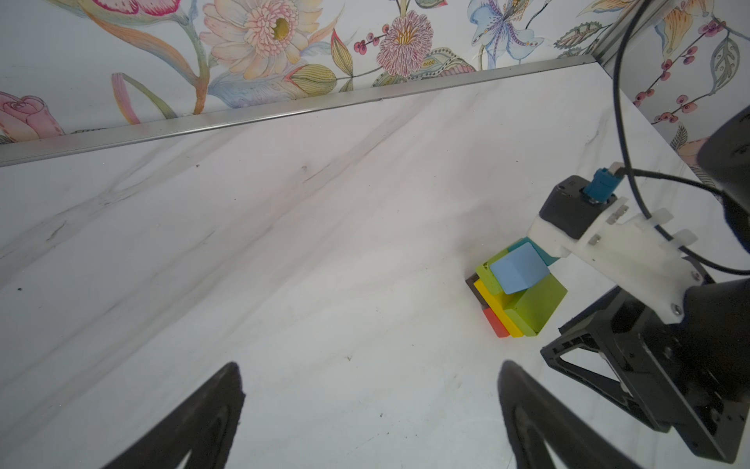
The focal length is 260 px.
fingertip-to-yellow slab located at [496, 300] lateral offset: 12.6 centimetres to the right.
